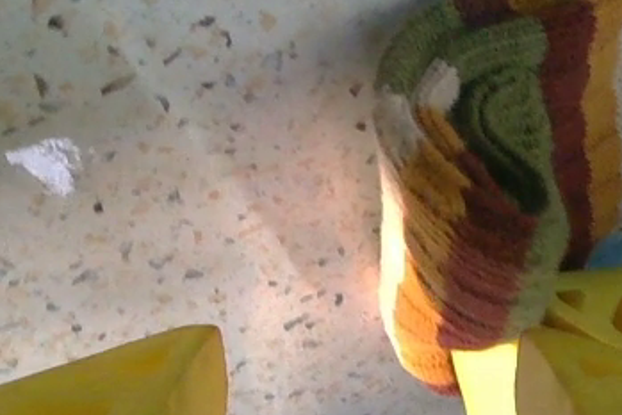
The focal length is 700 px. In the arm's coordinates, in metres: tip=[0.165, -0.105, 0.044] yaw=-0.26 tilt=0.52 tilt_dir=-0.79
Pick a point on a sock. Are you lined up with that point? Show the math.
Sock: at (619, 82)
Going straight down, the gripper lands at: (275, 182)
Error right in the image ≈ 0.062 m
Error up in the image ≈ 0.007 m
Image right, in the arm's axes = (cos(yaw), sin(yaw)) = (cos(-0.26), sin(-0.26)) = (0.966, -0.257)
Image up, in the arm's axes = (-sin(yaw), cos(yaw)) = (0.257, 0.966)
Move = error right · image right + error up · image up = 0.062 · (0.966, -0.257) + 0.007 · (0.257, 0.966) = (0.062, -0.009) m
Goal = tip + move = (0.165, -0.105) + (0.062, -0.009) = (0.227, -0.114) m
Length of the move = √(0.062² + (-0.009)²) = 0.063 m
Lined up (within 0.02 m)? 0.063 ≥ 0.02, so no
